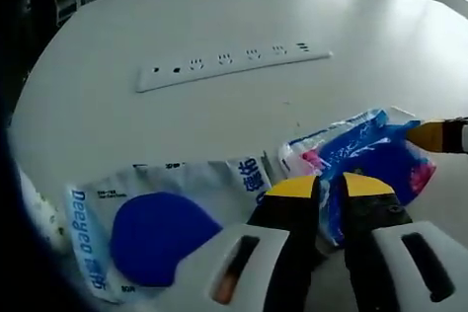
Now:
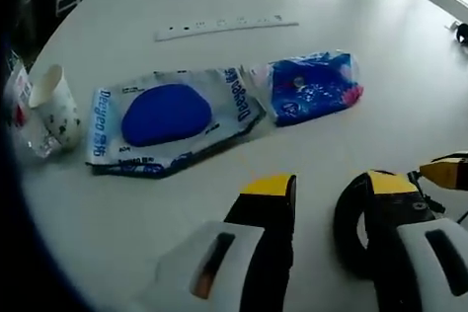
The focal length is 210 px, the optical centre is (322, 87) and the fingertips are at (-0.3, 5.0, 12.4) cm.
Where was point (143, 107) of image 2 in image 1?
[131, 224]
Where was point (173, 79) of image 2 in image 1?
[161, 179]
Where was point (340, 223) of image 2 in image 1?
out of view
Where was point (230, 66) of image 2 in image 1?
[248, 155]
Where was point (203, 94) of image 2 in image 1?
[209, 207]
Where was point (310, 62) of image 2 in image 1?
[370, 143]
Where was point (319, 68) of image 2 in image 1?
[382, 150]
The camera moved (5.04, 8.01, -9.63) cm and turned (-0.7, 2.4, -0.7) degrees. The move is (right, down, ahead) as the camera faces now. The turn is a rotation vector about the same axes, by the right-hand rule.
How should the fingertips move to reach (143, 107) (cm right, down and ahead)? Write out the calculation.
Match in image 1: (131, 224)
Lens distortion: too large to triangulate
Depth ≈ 16.6 cm
Right of the camera ≈ -19.7 cm
Down from the camera ≈ 2.2 cm
From the fingertips = (right, down, depth) − fingertips = (-19.7, 2.2, 16.6) − (-0.3, 5.0, 12.4) = (-19.4, -2.8, 4.2) cm
Would closing now pinch that exact spot? no
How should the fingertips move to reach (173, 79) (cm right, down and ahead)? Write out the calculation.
Match in image 1: (161, 179)
Lens distortion: too large to triangulate
Depth ≈ 21.0 cm
Right of the camera ≈ -18.5 cm
Down from the camera ≈ -1.0 cm
From the fingertips = (right, down, depth) − fingertips = (-18.5, -1.0, 21.0) − (-0.3, 5.0, 12.4) = (-18.2, -6.0, 8.6) cm
Would closing now pinch that exact spot? no
